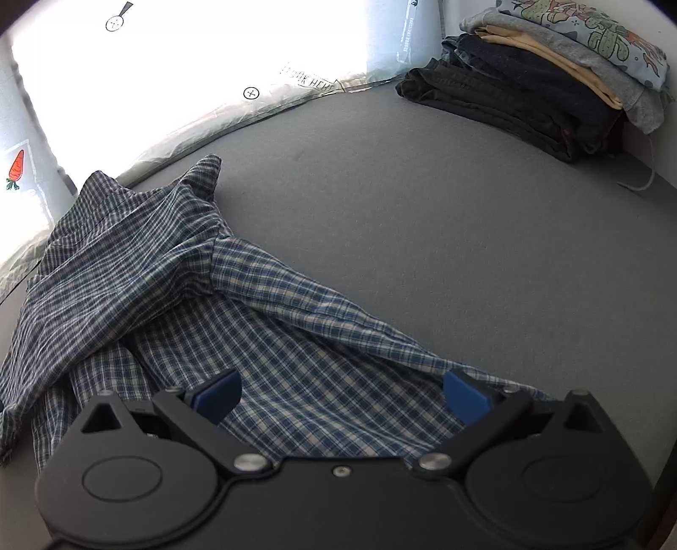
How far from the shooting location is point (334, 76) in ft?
1.749

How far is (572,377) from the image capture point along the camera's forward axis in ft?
0.594

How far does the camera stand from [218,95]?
44.2 cm

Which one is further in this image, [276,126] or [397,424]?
[276,126]

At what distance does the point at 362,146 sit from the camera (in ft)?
1.278

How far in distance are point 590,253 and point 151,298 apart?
0.413 m

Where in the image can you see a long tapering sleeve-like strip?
(329, 312)

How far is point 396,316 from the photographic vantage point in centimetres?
23.1

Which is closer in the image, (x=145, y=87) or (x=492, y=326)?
(x=492, y=326)

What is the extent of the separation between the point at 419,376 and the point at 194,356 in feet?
0.538

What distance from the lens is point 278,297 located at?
0.215m

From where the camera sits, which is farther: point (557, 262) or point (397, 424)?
point (557, 262)

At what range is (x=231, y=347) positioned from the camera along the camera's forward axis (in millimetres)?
221

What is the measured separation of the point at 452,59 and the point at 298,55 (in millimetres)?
283

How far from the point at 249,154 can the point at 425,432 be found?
41.7cm

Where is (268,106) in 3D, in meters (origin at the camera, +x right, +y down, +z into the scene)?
(-0.142, -0.340, 0.492)

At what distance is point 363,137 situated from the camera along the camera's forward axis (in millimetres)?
407

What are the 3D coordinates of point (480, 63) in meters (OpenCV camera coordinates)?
(0.203, -0.346, 0.349)
